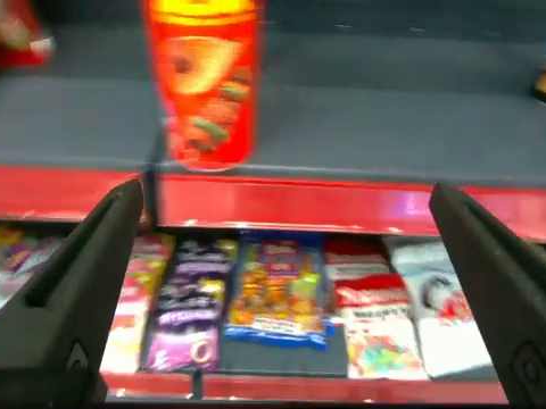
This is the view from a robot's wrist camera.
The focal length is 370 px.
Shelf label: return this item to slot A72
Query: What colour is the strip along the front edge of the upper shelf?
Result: Red
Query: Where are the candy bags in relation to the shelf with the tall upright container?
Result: The candy bags are on the shelf below it.
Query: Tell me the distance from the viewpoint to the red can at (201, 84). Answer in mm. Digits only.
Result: 237
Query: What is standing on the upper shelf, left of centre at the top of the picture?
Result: A tall can with food pictured on it
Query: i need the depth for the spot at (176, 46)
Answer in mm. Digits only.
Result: 224
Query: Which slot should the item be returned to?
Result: A72
